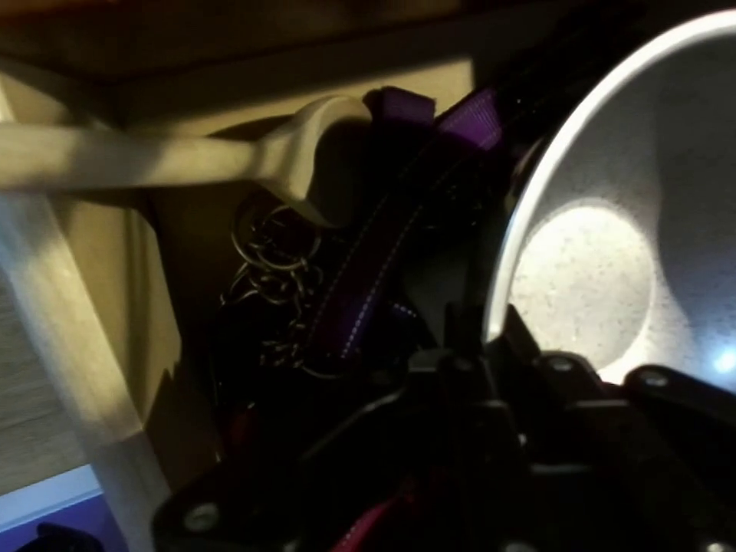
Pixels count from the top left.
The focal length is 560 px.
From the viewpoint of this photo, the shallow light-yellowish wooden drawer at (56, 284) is 11 cm away.
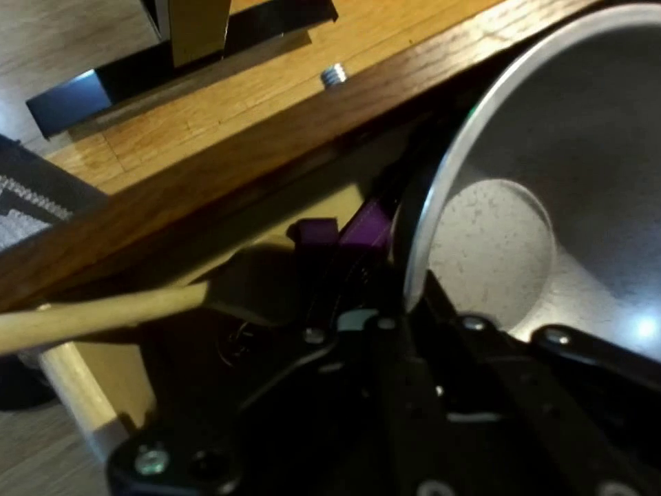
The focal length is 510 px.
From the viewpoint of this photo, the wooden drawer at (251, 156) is 15 cm away.
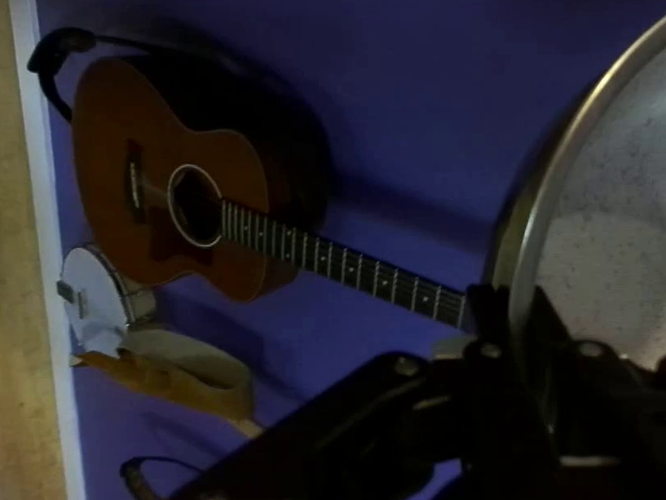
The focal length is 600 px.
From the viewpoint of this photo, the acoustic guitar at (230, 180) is 83 cm away.
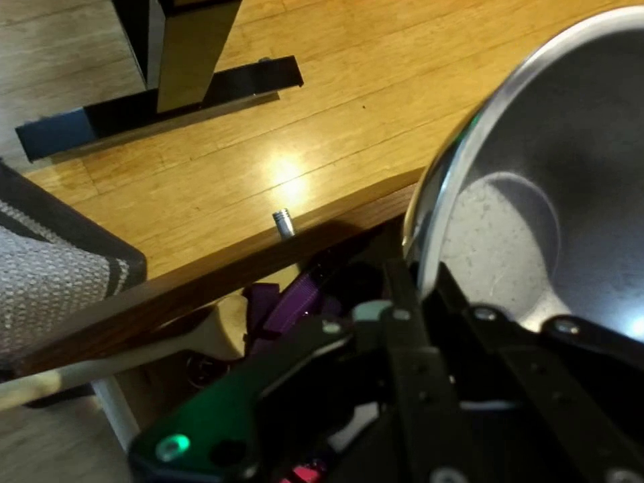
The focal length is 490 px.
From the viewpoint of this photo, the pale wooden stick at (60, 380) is 24 cm away.
